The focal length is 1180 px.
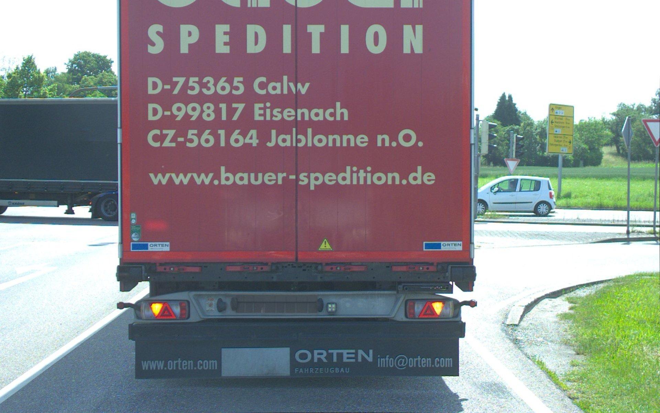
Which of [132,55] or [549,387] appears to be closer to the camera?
[132,55]

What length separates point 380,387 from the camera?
346 inches

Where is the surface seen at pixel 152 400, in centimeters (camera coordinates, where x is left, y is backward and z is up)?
(123, -831, -139)

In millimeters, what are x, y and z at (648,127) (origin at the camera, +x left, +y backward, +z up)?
(-8476, -31158, 1955)

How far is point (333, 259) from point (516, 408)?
1.63 metres

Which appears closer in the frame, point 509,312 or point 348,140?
point 348,140

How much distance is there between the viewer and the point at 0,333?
1141cm

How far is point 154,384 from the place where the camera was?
8466mm

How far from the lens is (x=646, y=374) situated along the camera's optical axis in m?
9.28

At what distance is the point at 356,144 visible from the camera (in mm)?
8542

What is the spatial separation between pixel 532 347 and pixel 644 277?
8.39 metres

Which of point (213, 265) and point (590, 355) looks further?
point (590, 355)

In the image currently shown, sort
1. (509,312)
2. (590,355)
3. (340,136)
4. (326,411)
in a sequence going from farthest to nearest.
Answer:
(509,312) > (590,355) > (340,136) > (326,411)

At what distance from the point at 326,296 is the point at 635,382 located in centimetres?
286

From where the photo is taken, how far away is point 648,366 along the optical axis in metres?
9.62

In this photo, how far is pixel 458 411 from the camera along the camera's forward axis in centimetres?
797

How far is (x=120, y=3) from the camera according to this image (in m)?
8.21

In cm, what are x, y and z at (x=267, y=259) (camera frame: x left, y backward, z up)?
(43, -836, -40)

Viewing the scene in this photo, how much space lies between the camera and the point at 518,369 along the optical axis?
31.8 ft

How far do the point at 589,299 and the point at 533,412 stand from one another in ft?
26.2

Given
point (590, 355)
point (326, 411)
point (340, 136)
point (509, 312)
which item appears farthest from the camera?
point (509, 312)

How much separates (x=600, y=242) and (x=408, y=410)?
70.6 ft

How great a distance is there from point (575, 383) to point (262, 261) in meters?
2.69
